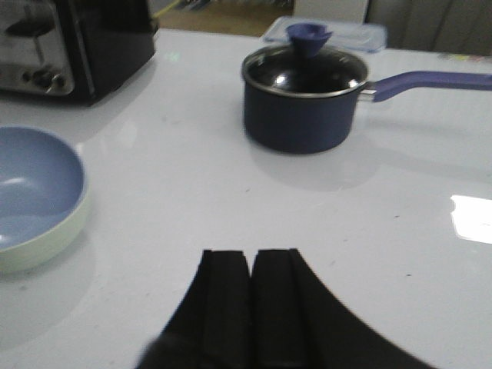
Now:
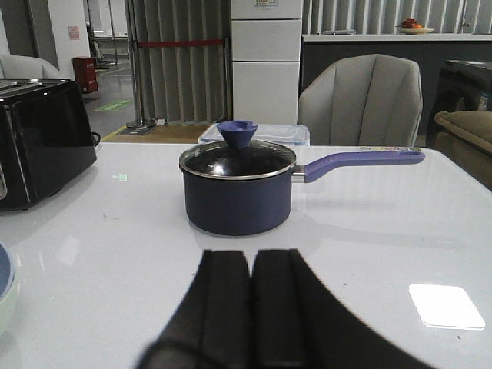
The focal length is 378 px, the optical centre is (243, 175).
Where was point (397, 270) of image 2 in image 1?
[457, 209]
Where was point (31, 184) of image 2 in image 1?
[94, 80]
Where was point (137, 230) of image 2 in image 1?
[195, 137]
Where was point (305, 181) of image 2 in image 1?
[373, 100]
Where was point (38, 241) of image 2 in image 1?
[104, 140]
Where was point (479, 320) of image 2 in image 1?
out of view
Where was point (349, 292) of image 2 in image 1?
[402, 226]
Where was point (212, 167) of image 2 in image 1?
[276, 79]
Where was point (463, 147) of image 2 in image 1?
out of view
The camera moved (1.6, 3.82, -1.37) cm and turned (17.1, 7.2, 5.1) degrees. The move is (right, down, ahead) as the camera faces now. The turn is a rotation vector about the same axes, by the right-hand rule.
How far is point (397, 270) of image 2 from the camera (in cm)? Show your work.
In image 1: (457, 209)
Lens distortion: small
With the camera's turn undone = (457, 209) rotated by (-17.1, -7.2, -5.1) degrees = (417, 306)
Parallax in y = 306 - 270 = 36 px
Pixels from centre = 306 - 175 = 131 px
Depth = (focal length · move down - pixels from centre · move ahead) / parallax = (378 · 3.82 - 131 · (-1.37)) / 36 = (1443.96 - (-179.47)) / 36 = 1623.43 / 36 = 45.1 cm
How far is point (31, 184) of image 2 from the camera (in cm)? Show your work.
In image 1: (94, 80)
Lens distortion: small
With the camera's turn undone = (94, 80) rotated by (-17.1, -7.2, -5.1) degrees = (37, 209)
Parallax in y = 209 - 184 = 25 px
Pixels from centre = 209 - 175 = 34 px
Depth = (focal length · move down - pixels from centre · move ahead) / parallax = (378 · 3.82 - 34 · (-1.37)) / 25 = (1443.96 - (-46.58)) / 25 = 1490.54 / 25 = 59.6 cm
